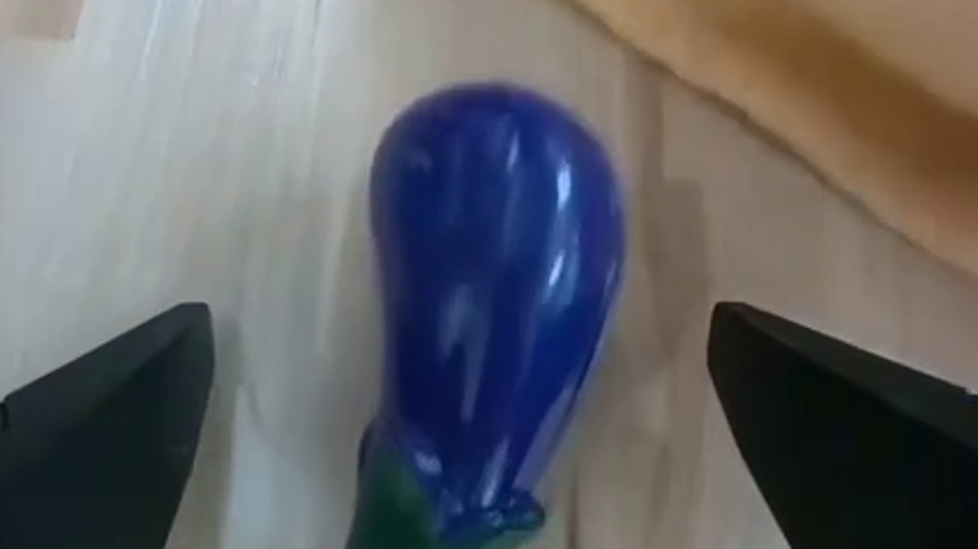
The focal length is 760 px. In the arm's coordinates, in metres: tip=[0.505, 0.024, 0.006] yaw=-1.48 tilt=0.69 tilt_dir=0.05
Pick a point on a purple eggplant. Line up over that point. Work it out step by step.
Purple eggplant: pixel (490, 307)
Where the gripper would land: (483, 335)
Error right in the image ≈ -0.001 m
Error up in the image ≈ 0.001 m
Image right, in the arm's axes = (cos(yaw), sin(yaw)) = (cos(-1.48), sin(-1.48)) = (0.091, -0.996)
Image up, in the arm's axes = (-sin(yaw), cos(yaw)) = (0.996, 0.091)
Move = error right × image right + error up × image up = -0.001 × (0.091, -0.996) + 0.001 × (0.996, 0.091) = (0.001, 0.001) m
New position = tip + move = (0.505, 0.024) + (0.001, 0.001) = (0.506, 0.025) m
Length of the move = √(0.001² + 0.001²) = 0.001 m
Already lined up (within 0.02 m)? 0.001 < 0.02, so yes
